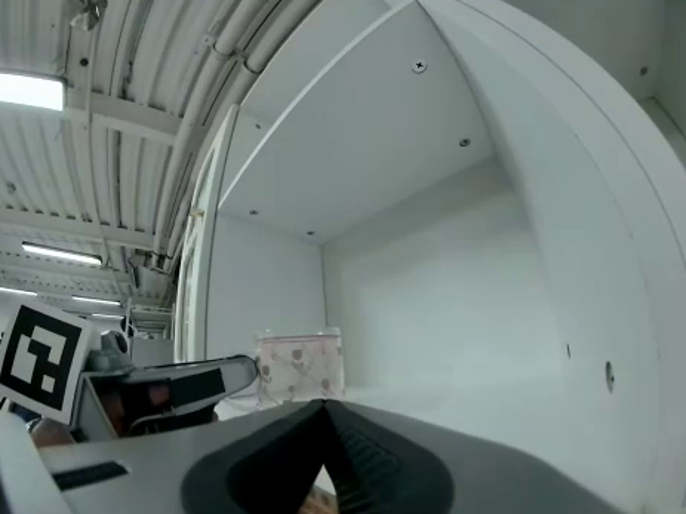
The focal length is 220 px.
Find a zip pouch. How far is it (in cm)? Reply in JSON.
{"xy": [298, 363], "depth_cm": 19.4}
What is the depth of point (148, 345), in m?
2.003
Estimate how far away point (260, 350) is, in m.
0.189
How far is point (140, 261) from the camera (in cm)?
293.0
